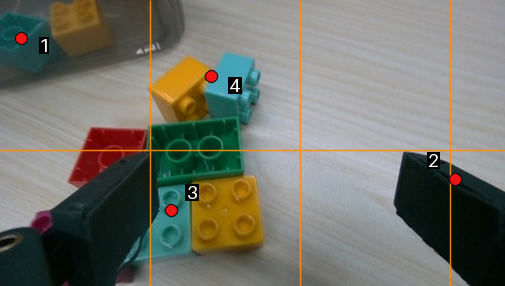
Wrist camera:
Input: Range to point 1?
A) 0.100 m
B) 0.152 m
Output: B)
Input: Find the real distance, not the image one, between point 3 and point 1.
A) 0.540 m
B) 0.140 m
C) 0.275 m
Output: B)
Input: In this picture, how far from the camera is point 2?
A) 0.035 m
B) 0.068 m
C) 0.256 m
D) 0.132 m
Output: B)
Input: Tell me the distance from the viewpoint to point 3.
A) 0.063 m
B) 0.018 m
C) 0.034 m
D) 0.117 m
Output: D)
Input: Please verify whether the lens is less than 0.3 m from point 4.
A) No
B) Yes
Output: B)
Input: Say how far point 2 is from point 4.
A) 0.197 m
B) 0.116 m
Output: B)
